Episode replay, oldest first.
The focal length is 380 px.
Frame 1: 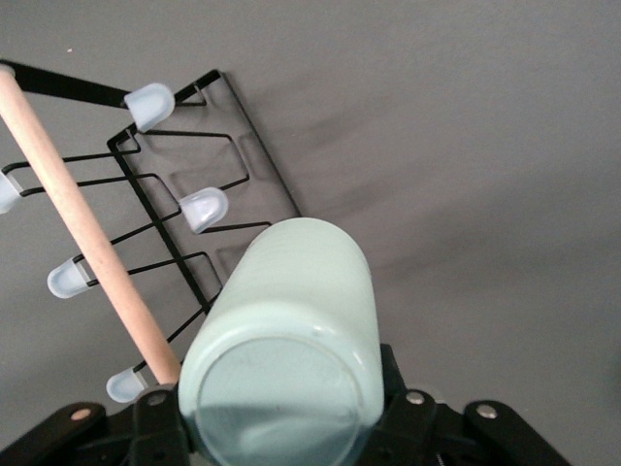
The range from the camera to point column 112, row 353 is 40.7 cm.
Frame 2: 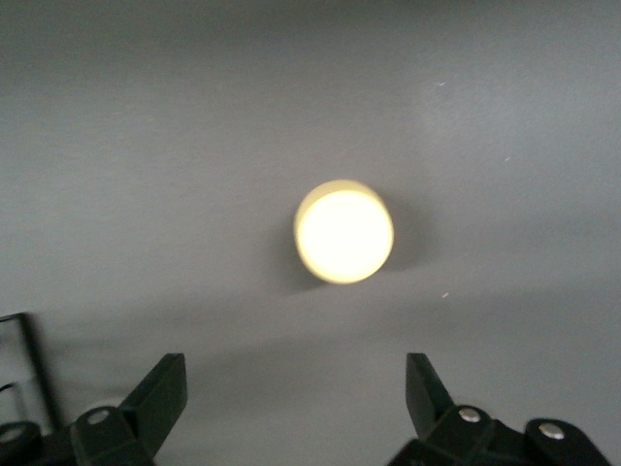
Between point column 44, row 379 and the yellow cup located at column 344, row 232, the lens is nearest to the yellow cup located at column 344, row 232.
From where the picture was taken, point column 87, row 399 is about 32.5 cm away.
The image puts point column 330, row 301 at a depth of 31.6 cm.
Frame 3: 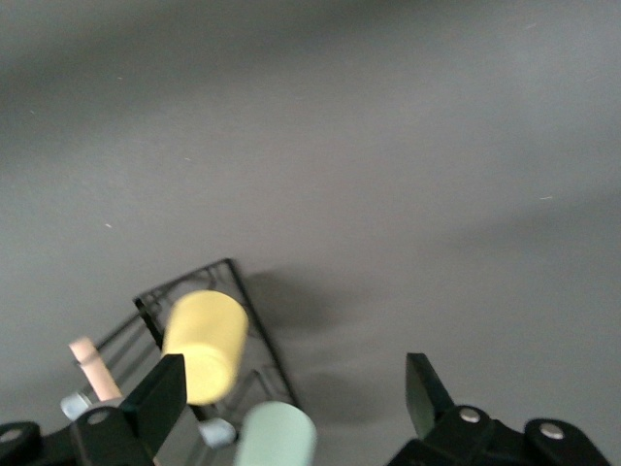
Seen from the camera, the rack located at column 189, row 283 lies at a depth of 45.2 cm.
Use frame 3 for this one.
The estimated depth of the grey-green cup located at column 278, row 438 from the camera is 35.1 cm.
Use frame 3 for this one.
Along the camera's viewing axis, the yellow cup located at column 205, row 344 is 30.3 cm out.
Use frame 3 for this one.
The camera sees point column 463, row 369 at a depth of 45.0 cm.
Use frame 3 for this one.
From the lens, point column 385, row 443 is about 48.3 cm away.
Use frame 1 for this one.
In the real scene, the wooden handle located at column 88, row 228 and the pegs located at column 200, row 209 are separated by 5.5 cm, point to point.
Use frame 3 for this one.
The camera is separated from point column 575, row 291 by 41.7 cm.
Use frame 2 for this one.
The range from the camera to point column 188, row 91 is 29.9 cm.
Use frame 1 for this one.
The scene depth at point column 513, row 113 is 31.8 cm.
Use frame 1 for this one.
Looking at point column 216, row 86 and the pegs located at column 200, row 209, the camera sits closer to the pegs located at column 200, row 209.
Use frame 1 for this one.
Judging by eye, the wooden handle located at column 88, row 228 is 18.7 cm from the camera.
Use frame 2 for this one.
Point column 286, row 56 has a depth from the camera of 29.6 cm.
